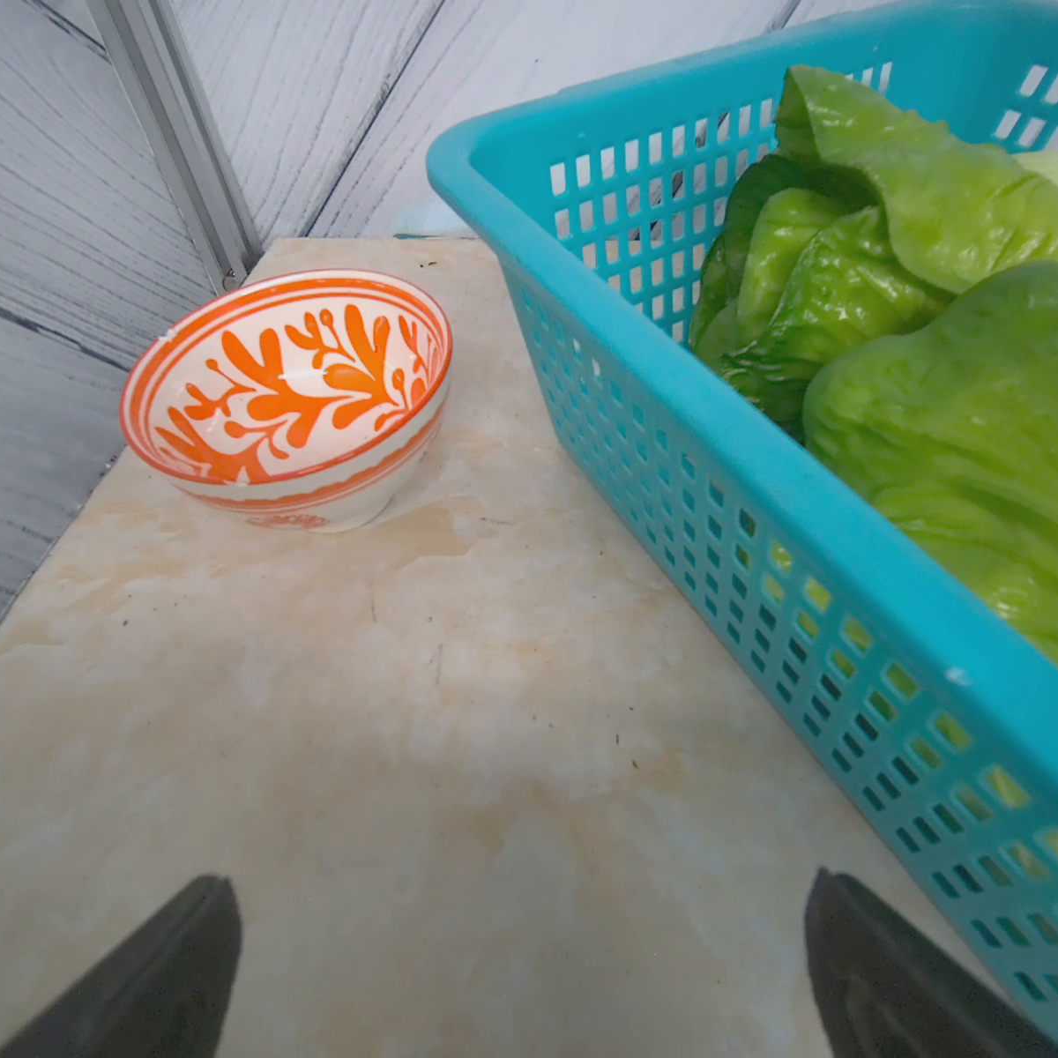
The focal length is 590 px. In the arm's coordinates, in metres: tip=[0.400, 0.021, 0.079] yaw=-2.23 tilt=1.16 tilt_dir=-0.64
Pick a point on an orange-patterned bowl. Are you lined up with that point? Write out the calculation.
Orange-patterned bowl: pixel (290, 395)
Spot straight below the gripper: (519, 960)
Offset right in the picture: about -0.093 m
Offset up in the picture: about 0.187 m
Picture right, in the arm's axes = (cos(yaw), sin(yaw)) = (cos(-2.23), sin(-2.23)) = (-0.612, -0.790)
Picture up, in the arm's axes = (-sin(yaw), cos(yaw)) = (0.790, -0.612)
Move = offset right * picture right + offset up * picture up = -0.093 * (-0.612, -0.790) + 0.187 * (0.790, -0.612) = (0.205, -0.041) m
New position = tip + move = (0.400, 0.021) + (0.205, -0.041) = (0.605, -0.020) m
Distance to move = sqrt(0.205^2 + (-0.041)^2) = 0.209 m
Lined up (within 0.02 m)? 0.209 >= 0.02, so no
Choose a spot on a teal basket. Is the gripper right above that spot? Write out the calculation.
Teal basket: pixel (738, 438)
Spot straight below the gripper: (519, 960)
Offset right in the picture: about 0.042 m
Offset up in the picture: about 0.059 m
Picture right, in the arm's axes = (cos(yaw), sin(yaw)) = (cos(-2.23), sin(-2.23)) = (-0.612, -0.790)
Picture up, in the arm's axes = (-sin(yaw), cos(yaw)) = (0.790, -0.612)
Move = offset right * picture right + offset up * picture up = 0.042 * (-0.612, -0.790) + 0.059 * (0.790, -0.612) = (0.021, -0.069) m
New position = tip + move = (0.400, 0.021) + (0.021, -0.069) = (0.421, -0.048) m
Distance to move = sqrt(0.021^2 + (-0.069)^2) = 0.072 m
Lined up (within 0.02 m)? 0.072 >= 0.02, so no
